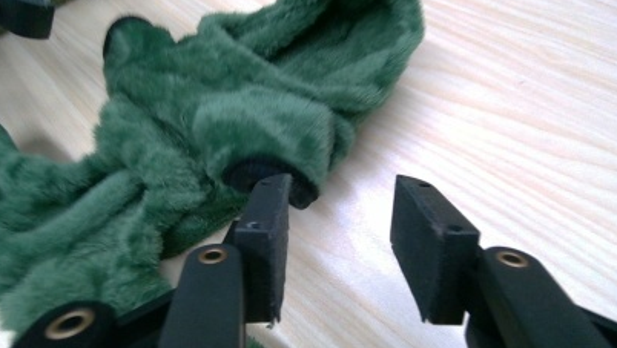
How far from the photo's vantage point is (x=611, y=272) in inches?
5.69

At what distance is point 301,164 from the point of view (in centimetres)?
14.0

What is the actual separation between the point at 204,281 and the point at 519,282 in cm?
5.7

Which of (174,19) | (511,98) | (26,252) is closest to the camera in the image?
(26,252)

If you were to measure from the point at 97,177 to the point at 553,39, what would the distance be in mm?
285

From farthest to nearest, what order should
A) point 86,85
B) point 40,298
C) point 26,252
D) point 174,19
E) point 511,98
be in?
point 174,19, point 86,85, point 511,98, point 26,252, point 40,298

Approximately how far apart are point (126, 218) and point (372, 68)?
0.144 m

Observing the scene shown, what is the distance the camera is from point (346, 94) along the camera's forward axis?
164 mm

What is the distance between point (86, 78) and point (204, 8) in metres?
0.106

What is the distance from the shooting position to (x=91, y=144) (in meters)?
0.210

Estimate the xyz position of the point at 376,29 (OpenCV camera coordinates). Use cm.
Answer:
(4.0, -8.5, 19.6)

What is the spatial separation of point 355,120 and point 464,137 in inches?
2.53

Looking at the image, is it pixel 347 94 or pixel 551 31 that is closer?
pixel 347 94

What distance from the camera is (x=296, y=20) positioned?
206 millimetres

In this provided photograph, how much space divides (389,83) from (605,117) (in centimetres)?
12.2

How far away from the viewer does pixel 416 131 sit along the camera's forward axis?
191 millimetres

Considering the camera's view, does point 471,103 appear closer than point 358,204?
No

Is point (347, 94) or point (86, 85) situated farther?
point (86, 85)

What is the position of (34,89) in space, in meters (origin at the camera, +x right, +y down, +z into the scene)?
(-0.202, -0.062, 0.243)

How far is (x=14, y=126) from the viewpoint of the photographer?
8.90 inches

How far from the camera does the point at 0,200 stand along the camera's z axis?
0.157m

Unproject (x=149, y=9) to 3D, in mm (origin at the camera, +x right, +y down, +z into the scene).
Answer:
(-133, -138, 278)

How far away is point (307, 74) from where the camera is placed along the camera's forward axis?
0.206m
